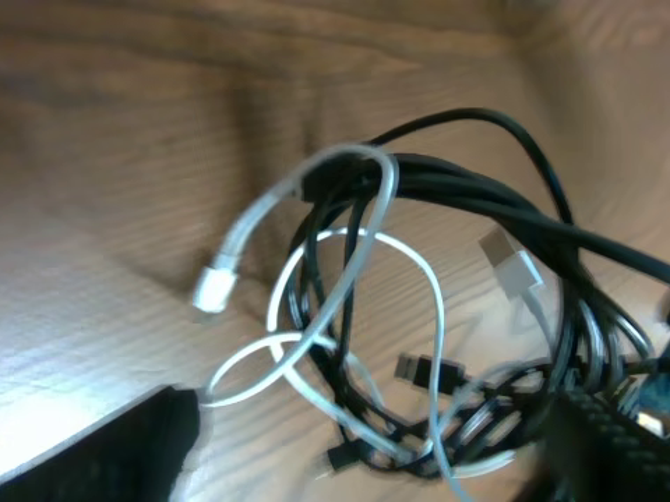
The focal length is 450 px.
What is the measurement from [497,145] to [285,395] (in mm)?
234

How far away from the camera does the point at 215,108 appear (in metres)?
0.199

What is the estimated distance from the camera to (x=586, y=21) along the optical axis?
0.408 meters

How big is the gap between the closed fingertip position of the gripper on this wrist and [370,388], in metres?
0.182

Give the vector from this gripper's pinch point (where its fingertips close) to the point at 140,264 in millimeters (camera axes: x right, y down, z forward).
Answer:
(-84, -29, 91)

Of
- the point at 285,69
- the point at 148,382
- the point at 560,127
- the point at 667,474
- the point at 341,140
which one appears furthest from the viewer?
the point at 560,127

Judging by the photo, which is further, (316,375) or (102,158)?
(316,375)

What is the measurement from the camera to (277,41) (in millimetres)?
213

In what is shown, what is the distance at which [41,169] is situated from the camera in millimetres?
163

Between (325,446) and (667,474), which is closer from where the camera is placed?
(667,474)

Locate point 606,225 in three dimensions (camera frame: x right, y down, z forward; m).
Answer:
(0.302, -0.029, 0.477)

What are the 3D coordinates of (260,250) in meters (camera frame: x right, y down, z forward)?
(-0.034, 0.000, 0.217)

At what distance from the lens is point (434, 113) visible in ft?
0.936

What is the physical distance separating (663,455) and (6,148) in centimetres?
19.3

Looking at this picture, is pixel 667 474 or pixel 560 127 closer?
pixel 667 474

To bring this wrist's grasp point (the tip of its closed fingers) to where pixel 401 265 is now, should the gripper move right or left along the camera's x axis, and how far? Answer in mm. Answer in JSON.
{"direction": "right", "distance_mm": 34}

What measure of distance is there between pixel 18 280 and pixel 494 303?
0.981ft

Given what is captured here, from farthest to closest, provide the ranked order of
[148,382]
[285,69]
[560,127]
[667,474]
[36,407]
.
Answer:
[560,127] → [285,69] → [148,382] → [36,407] → [667,474]

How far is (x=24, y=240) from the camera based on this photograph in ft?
0.532

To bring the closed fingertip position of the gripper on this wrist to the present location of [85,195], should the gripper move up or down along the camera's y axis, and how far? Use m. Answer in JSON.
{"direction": "up", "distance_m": 0.054}

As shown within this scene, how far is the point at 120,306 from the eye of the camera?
0.599 ft

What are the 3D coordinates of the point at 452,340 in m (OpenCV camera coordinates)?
(0.085, 0.064, 0.317)

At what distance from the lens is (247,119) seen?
208mm

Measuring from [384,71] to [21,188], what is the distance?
0.600ft

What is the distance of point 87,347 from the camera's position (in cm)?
17.7

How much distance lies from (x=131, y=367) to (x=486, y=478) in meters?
0.303

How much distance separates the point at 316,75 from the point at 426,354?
18.7 centimetres
